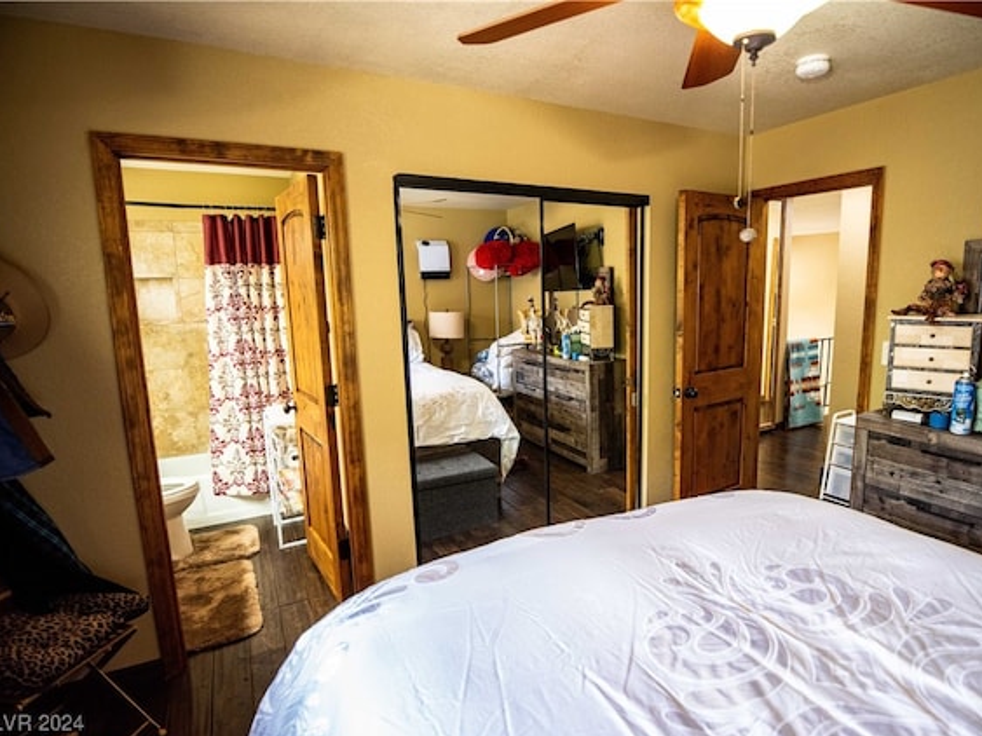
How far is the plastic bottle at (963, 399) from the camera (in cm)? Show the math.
Edge pixels: (969, 372), (963, 435)
True size ≈ 26.4 cm
Apparent size = √((969 - 963)² + (435 - 372)²) = 63 px
Focal length ≈ 530 px
Distance from the camera = focal length × true size / apparent size = 530 × 26.4 / 63 = 222.1 cm
